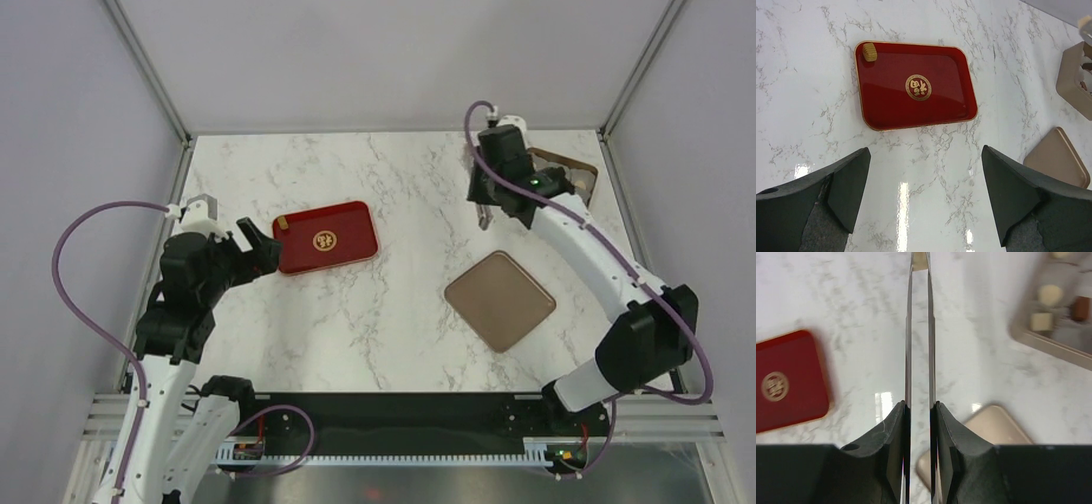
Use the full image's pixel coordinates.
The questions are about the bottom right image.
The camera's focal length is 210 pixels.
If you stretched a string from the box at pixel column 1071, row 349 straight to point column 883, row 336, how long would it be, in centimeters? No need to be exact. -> 29
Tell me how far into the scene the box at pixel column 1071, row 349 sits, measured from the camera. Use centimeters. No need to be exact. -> 27
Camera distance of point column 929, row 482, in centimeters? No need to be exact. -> 35
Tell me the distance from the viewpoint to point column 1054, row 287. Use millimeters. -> 309
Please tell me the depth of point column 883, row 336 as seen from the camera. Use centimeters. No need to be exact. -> 37
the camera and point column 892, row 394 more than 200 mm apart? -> Yep
